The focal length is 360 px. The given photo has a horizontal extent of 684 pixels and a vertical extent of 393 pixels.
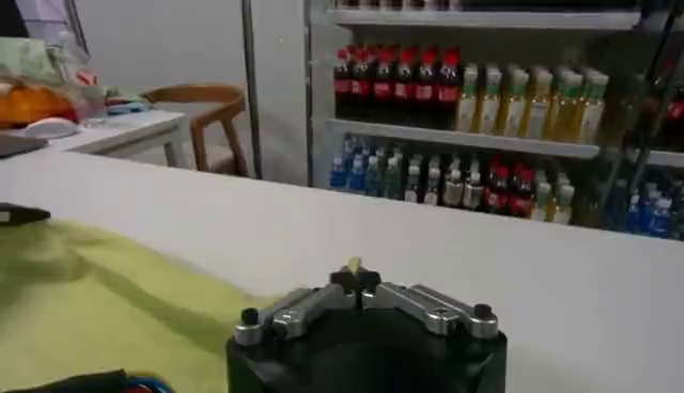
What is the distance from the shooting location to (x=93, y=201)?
540 mm

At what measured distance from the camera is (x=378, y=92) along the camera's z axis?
1.215 m

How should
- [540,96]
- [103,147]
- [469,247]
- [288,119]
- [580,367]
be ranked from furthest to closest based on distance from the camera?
1. [288,119]
2. [540,96]
3. [103,147]
4. [469,247]
5. [580,367]

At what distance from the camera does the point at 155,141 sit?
3.345 ft

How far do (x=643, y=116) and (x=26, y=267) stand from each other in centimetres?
130.8

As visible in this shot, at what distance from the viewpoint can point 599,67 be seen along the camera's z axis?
1139mm

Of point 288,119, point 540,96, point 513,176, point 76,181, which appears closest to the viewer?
point 76,181

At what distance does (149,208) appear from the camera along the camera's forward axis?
0.520 metres

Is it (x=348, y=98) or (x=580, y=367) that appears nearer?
(x=580, y=367)

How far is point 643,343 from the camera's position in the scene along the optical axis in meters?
0.306

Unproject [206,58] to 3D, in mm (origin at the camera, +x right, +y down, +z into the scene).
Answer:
(-797, -830, 2011)

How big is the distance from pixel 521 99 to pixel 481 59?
0.373m

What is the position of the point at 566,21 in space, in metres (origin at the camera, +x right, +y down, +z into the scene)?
(0.609, -0.500, 0.965)

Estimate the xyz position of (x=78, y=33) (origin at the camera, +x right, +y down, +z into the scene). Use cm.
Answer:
(-168.7, -106.9, 220.6)

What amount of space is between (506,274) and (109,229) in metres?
0.500

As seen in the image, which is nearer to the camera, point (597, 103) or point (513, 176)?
point (597, 103)

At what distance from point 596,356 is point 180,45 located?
92.57 inches

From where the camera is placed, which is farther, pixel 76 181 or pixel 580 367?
pixel 76 181

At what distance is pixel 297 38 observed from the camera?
1.792 meters

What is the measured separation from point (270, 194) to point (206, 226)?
0.121 meters

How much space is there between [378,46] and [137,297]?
1.276 m

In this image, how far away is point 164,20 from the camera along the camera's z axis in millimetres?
2012

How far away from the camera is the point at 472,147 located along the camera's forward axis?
4.579 ft
